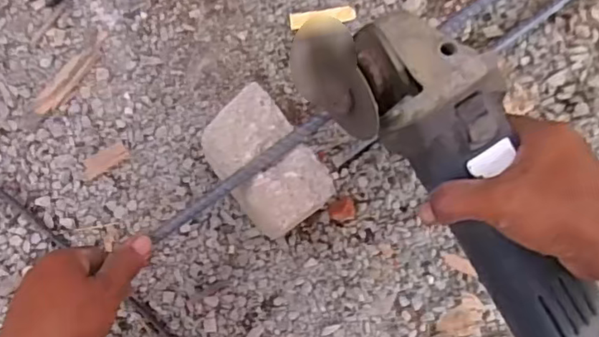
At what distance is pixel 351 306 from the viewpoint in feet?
1.689

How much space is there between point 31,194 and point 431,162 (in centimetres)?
34.4

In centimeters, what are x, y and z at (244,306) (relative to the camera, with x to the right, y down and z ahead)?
(-5.1, 12.6, 50.6)

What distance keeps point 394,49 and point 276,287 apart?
0.765 feet

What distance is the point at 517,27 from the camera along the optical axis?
1.879ft

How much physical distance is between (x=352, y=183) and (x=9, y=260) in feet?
1.064

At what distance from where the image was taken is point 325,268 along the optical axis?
51.1cm

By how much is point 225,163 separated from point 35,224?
196 millimetres

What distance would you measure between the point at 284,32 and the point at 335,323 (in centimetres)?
27.2

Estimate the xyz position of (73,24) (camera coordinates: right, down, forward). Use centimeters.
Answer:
(-21.3, -13.5, 51.7)

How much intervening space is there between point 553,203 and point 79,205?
369mm

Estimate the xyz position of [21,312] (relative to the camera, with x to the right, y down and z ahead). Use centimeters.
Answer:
(-17.4, 8.9, 31.9)

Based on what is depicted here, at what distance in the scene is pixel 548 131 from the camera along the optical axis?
40.3 cm

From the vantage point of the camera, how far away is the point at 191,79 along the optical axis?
1.751 feet

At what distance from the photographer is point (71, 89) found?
510 millimetres

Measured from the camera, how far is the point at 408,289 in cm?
52.5

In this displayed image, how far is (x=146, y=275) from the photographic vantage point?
0.496m

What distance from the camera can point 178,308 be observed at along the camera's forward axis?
0.494 meters
